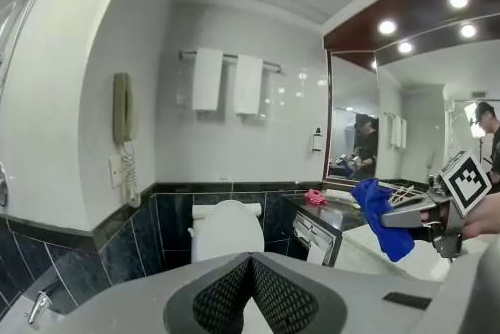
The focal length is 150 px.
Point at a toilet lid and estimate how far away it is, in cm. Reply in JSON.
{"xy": [230, 229], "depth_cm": 74.5}
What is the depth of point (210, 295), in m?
0.064
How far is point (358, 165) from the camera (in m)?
0.993
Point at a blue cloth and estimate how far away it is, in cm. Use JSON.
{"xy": [376, 201], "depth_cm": 21.1}
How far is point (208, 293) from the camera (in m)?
0.063
